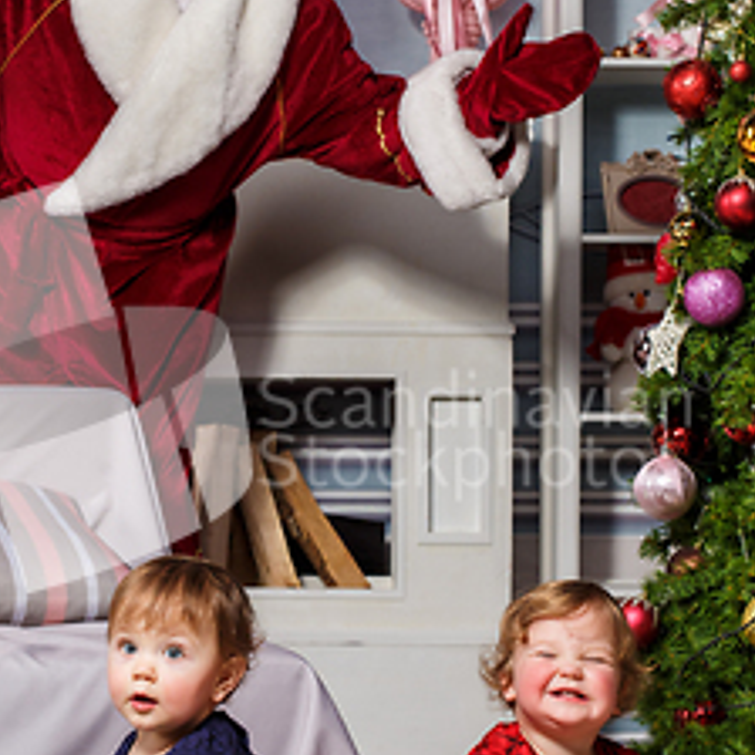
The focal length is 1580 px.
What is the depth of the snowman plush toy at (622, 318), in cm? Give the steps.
Endpoints: (643, 244), (610, 410)
True span ≈ 39.3 cm
Span in the image = √((643 - 610)² + (410 - 244)²) = 169 px
Depth = focal length · true span / span in the image = 1580 · 39.3 / 169 = 367.4 cm
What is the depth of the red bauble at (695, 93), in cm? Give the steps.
Endpoints: (693, 58), (692, 120)
True span ≈ 8.9 cm
Span in the image = √((693 - 692)² + (120 - 58)²) = 62 px
Depth = focal length · true span / span in the image = 1580 · 8.9 / 62 = 226.8 cm
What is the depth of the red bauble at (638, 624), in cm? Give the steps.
Endpoints: (628, 599), (648, 646)
True span ≈ 7.0 cm
Span in the image = √((648 - 628)² + (646 - 599)²) = 51 px
Depth = focal length · true span / span in the image = 1580 · 7.0 / 51 = 216.9 cm
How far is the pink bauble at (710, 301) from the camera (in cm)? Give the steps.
Endpoints: (682, 297), (745, 297)
True span ≈ 8.5 cm
Span in the image = 745 - 682 = 63 px
Depth = focal length · true span / span in the image = 1580 · 8.5 / 63 = 213.2 cm
